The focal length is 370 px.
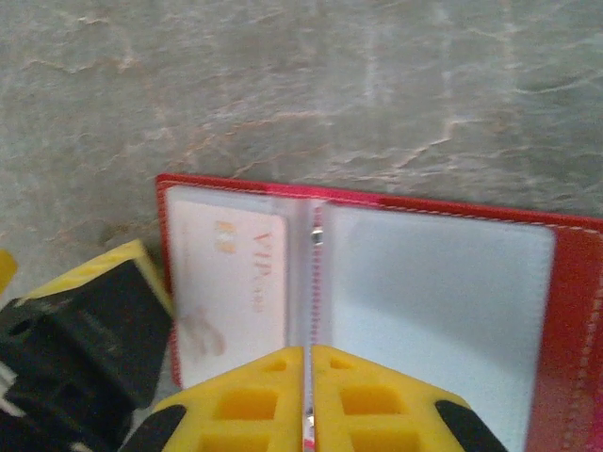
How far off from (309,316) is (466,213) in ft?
0.191

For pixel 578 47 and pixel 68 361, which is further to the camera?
pixel 68 361

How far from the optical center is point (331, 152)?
11.8cm

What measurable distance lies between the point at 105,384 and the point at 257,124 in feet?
0.351

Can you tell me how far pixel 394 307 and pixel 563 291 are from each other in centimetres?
4.3

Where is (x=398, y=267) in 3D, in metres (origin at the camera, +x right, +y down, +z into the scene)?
(0.027, 0.013, 0.106)

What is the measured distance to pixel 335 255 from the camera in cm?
11.2

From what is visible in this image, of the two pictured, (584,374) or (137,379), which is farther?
(137,379)

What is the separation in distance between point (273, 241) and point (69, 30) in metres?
0.158

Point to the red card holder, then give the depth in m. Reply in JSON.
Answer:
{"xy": [564, 311], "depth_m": 0.092}

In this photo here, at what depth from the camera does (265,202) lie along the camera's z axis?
0.415 feet

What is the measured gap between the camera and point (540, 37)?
3.31 inches

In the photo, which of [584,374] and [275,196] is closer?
[584,374]

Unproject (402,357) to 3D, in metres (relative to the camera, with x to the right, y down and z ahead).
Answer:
(0.029, 0.041, 0.111)

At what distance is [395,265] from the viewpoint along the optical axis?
10.6cm

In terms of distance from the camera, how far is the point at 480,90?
3.64 inches

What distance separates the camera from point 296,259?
0.389ft

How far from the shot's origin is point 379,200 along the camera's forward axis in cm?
11.2
